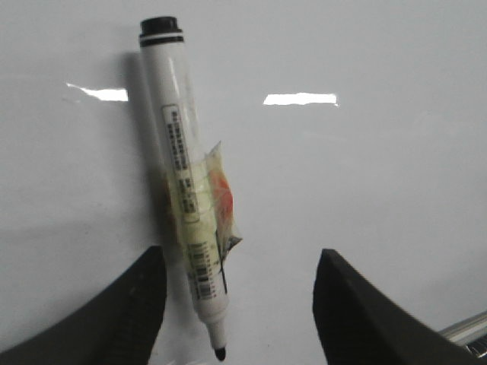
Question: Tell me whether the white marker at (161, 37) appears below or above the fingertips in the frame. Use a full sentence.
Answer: The white marker at (161, 37) appears above the fingertips in the frame.

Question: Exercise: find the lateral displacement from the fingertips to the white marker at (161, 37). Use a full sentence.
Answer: The off-center distance of the white marker at (161, 37) from the gripper centerline is 0.027 metres to the left.

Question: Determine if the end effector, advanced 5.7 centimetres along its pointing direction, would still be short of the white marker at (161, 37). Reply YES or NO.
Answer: NO

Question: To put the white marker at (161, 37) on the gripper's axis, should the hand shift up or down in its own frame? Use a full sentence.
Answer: To aim directly at the white marker at (161, 37), the end effector must shift, in its own frame, up.

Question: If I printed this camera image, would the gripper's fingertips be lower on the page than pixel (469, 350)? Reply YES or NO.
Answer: NO.

